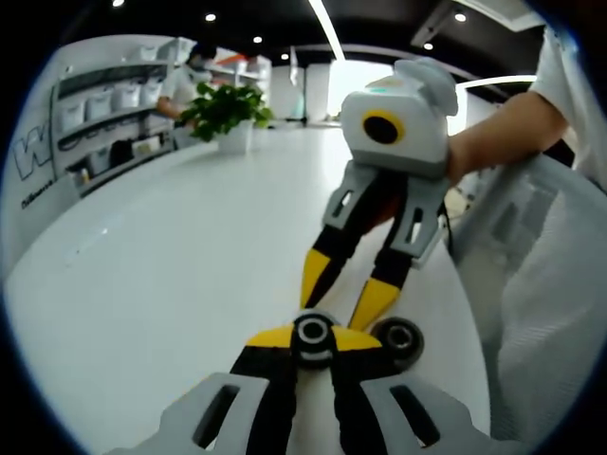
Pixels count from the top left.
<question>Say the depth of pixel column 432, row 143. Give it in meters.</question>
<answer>0.098 m</answer>
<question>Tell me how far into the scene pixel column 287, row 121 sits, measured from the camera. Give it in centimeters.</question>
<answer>178.7 cm</answer>
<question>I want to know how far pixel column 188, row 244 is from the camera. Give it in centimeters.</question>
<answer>22.3 cm</answer>
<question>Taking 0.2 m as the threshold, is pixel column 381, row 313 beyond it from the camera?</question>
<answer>nope</answer>
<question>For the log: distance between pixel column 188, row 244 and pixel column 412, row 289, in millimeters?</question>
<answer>262 mm</answer>
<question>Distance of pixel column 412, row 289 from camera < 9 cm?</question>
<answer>nope</answer>
